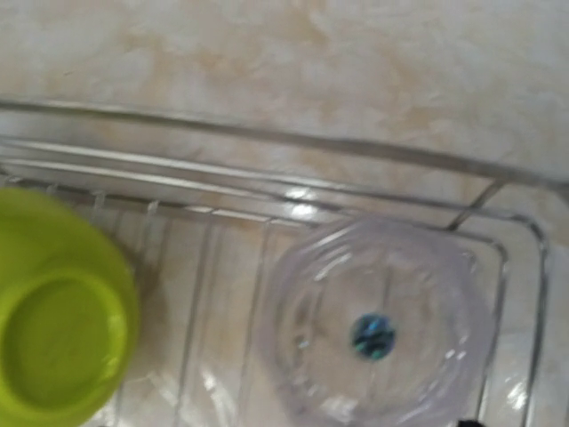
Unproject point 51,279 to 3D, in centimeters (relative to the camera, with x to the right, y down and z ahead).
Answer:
(-8.2, 2.4, 15.2)

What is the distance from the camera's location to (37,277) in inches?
5.81

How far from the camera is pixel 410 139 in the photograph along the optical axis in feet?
0.795

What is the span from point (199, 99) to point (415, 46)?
12.9cm

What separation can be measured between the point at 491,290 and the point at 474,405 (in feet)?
0.205

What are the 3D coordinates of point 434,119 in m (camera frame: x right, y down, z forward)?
(0.086, -0.052, 0.243)

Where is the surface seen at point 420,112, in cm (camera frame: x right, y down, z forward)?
(7.9, -5.6, 24.4)

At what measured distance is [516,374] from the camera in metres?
0.221

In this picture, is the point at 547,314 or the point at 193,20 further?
the point at 193,20

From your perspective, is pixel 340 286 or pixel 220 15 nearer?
pixel 340 286

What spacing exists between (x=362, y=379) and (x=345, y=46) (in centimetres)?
19.6

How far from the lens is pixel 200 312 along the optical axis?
23.9cm

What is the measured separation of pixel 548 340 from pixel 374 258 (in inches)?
6.57

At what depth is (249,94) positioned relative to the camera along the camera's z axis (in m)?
0.253

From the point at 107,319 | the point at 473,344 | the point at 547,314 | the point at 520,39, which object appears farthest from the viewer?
the point at 520,39

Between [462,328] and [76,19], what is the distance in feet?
0.947

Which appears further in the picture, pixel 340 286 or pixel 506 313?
pixel 506 313

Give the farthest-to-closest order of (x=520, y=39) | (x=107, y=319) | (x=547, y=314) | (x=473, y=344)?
(x=520, y=39) → (x=547, y=314) → (x=107, y=319) → (x=473, y=344)

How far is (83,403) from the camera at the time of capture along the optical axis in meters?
0.163

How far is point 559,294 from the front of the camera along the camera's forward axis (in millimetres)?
225

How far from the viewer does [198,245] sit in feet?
0.799

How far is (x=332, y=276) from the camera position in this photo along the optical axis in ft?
0.400

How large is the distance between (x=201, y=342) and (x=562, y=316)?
199 mm
